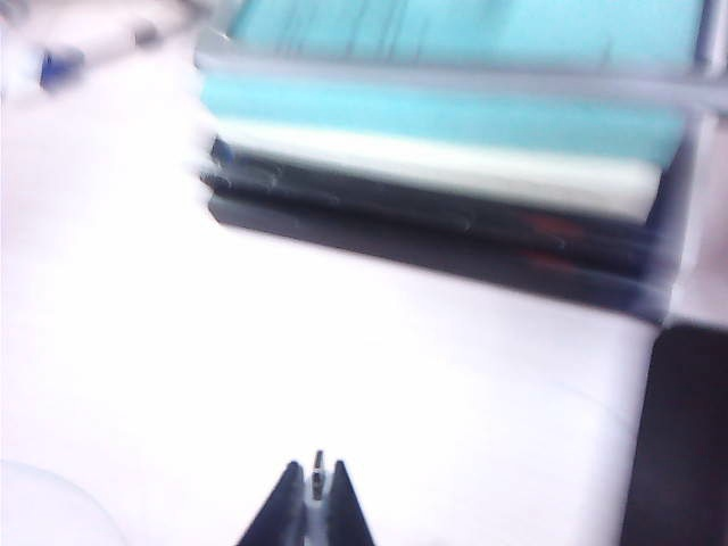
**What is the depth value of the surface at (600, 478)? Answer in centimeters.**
Somewhere near 25.5 cm.

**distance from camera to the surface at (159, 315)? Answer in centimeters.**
Roughly 35.5 cm from the viewpoint.

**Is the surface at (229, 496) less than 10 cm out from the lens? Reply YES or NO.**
NO

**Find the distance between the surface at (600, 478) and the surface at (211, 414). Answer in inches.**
About 8.6 in, straight-line.

